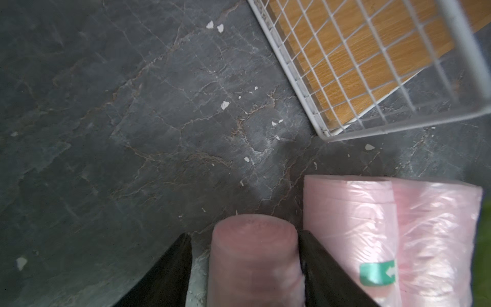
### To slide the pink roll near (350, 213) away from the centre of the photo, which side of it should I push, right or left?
Left.

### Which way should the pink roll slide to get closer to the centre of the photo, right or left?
Left.

